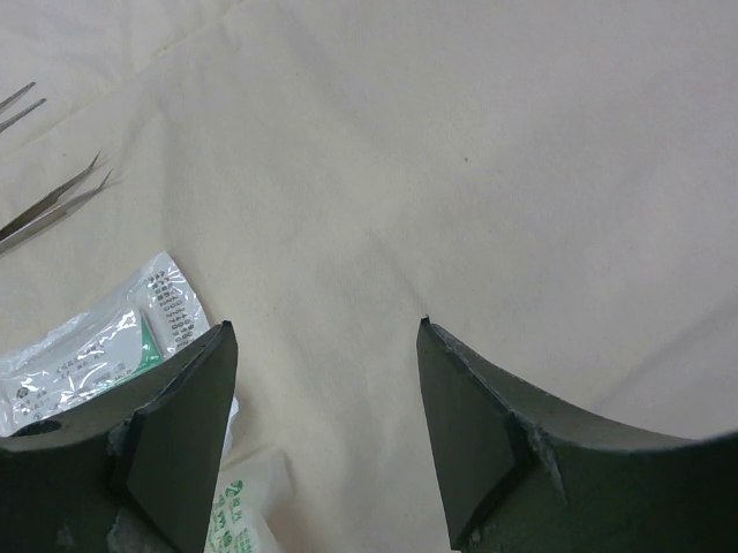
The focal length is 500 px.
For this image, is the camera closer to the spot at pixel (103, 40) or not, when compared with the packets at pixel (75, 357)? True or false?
False.
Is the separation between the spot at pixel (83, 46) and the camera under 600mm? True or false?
True.
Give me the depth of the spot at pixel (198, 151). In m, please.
Roughly 0.271m.
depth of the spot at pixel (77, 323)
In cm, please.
Roughly 24.8cm.
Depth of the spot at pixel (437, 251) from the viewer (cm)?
Roughly 26.3cm.
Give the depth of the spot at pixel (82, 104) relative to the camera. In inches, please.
Roughly 10.9in.
